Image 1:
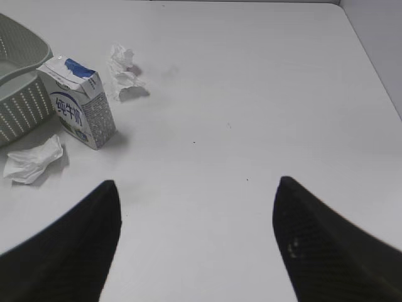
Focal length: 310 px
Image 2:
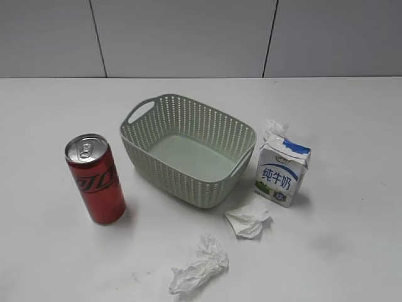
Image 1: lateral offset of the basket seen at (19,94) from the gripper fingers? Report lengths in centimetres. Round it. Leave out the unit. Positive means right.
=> -22
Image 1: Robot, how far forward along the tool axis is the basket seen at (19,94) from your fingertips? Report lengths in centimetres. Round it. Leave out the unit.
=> 28
